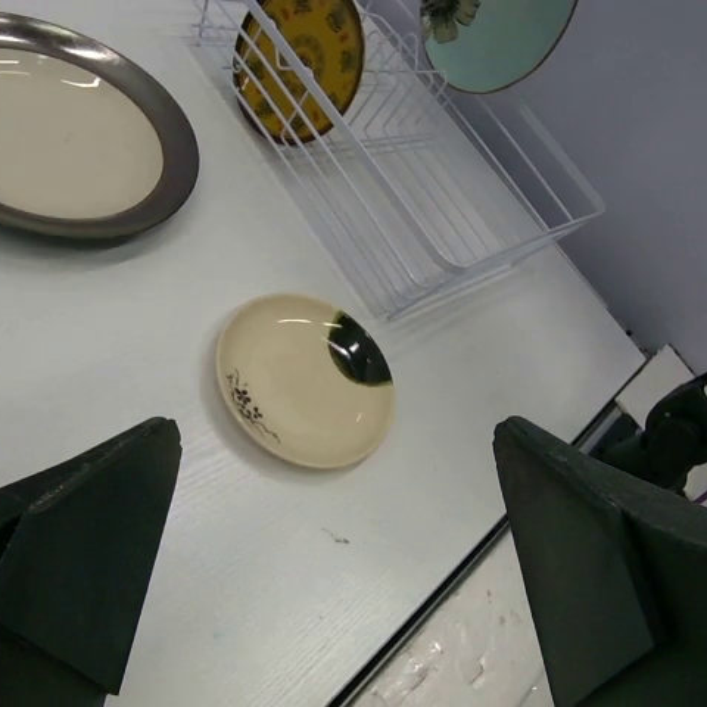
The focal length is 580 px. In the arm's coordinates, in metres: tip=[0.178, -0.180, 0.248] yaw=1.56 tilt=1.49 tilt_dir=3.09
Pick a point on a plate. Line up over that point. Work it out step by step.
Plate: pixel (304, 376)
Spot straight below the gripper: (147, 600)
Offset right in the image ≈ 0.089 m
Offset up in the image ≈ 0.179 m
Image right, in the arm's axes = (cos(yaw), sin(yaw)) = (cos(1.56), sin(1.56)) = (0.011, 1.000)
Image up, in the arm's axes = (-sin(yaw), cos(yaw)) = (-1.000, 0.011)
Move = offset right · image right + offset up · image up = 0.089 · (0.011, 1.000) + 0.179 · (-1.000, 0.011) = (-0.178, 0.091) m
Target = tip + move = (0.178, -0.180) + (-0.178, 0.091) = (0.000, -0.089) m
Distance to move = √((-0.178)² + 0.091²) = 0.200 m
Lined up before moving (within 0.02 m)? 0.200 ≥ 0.02, so no
